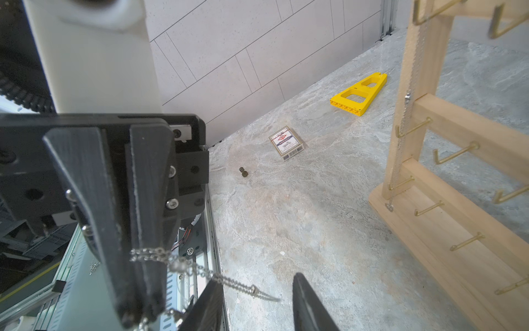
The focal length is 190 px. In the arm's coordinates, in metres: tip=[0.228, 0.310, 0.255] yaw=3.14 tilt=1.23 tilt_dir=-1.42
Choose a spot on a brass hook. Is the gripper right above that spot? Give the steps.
Brass hook: at (474, 145)
Where the gripper would land: (324, 328)
Gap right in the image ~ 0.165 m
Gap up in the image ~ 0.091 m
Image right, in the arm's axes = (cos(yaw), sin(yaw)) = (cos(3.14), sin(3.14)) = (-1.000, 0.002)
Image up, in the arm's axes = (-sin(yaw), cos(yaw)) = (-0.002, -1.000)
Move = gap right * image right + gap up * image up = 0.165 * (-1.000, 0.002) + 0.091 * (-0.002, -1.000) = (-0.165, -0.091) m
New position = tip + move = (0.228, 0.310) + (-0.165, -0.091) = (0.063, 0.219) m
Distance to move = sqrt((-0.165)**2 + (-0.091)**2) = 0.188 m
Lined up (within 0.02 m)? 0.188 >= 0.02, so no
